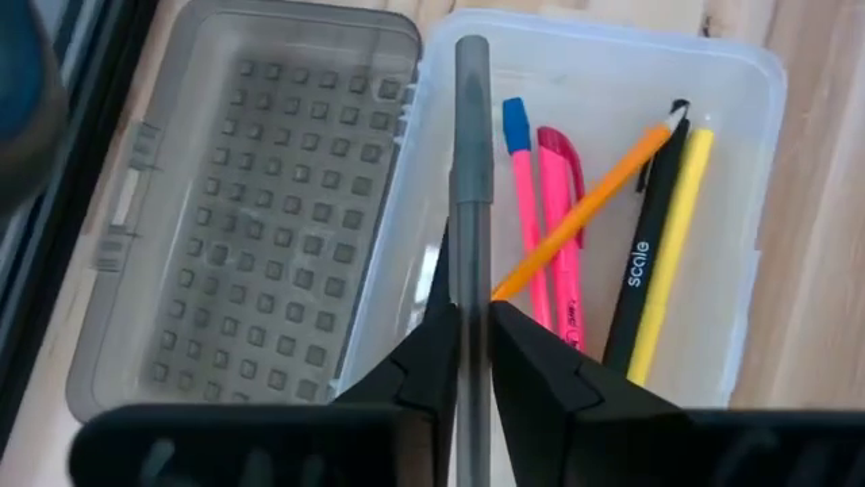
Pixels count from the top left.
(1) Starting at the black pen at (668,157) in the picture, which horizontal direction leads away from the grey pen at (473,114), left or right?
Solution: Right.
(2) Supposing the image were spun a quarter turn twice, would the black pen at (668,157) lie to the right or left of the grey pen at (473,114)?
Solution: Left.
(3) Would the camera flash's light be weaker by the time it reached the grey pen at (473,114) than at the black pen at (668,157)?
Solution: No.
